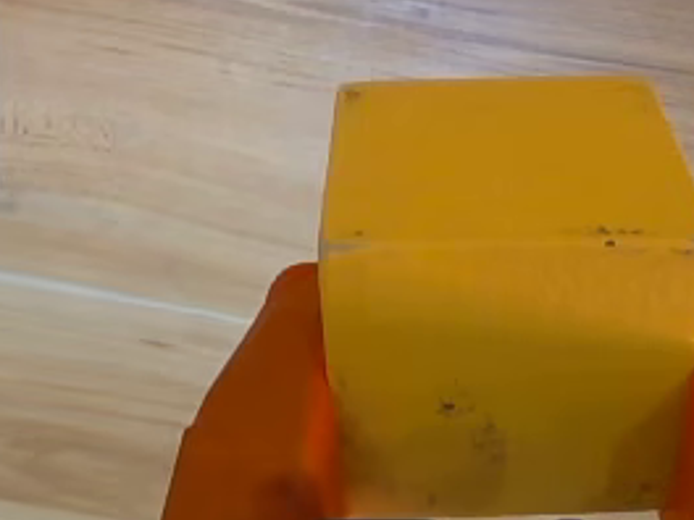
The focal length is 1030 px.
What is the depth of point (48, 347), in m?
0.306
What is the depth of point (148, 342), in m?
0.303
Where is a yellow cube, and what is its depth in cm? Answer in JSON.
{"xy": [516, 224], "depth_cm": 11.2}
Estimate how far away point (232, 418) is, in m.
0.112
